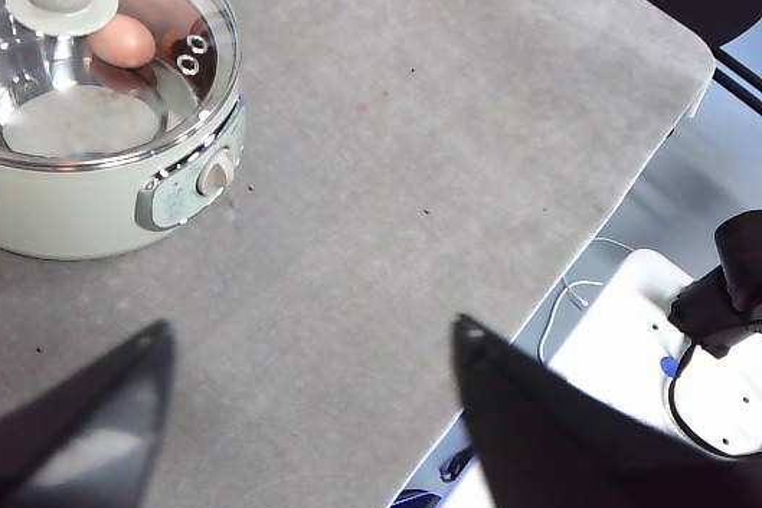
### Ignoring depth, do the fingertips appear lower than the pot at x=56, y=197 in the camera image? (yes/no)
Yes

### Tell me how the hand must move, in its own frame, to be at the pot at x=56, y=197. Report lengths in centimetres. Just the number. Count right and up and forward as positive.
[-16.3, -7.0, 27.9]

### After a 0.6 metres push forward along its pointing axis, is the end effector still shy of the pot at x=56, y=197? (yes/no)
No

